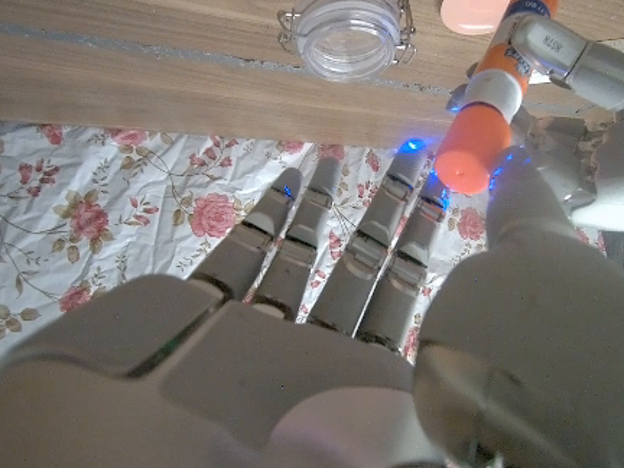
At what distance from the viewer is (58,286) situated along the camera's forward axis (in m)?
0.594

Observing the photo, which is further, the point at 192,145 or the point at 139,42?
the point at 192,145

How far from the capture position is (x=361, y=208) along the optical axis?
0.698m

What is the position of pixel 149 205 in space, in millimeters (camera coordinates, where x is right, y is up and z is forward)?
(-281, 44, 628)

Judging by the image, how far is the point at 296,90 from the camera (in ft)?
1.567

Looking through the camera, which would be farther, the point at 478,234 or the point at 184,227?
the point at 478,234

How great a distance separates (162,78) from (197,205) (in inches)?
9.16

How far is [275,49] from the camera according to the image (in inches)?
15.27

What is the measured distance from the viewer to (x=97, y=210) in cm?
61.2

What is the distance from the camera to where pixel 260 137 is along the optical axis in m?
0.660

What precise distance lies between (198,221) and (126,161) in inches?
5.84

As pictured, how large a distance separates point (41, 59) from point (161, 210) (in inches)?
10.11

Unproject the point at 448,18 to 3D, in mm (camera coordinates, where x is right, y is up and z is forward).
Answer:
(137, 198, 312)

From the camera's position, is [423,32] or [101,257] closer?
[423,32]

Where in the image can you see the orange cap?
[473, 140]

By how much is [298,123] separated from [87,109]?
309mm

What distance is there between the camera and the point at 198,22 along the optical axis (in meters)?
0.349

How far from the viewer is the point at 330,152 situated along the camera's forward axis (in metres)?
0.707
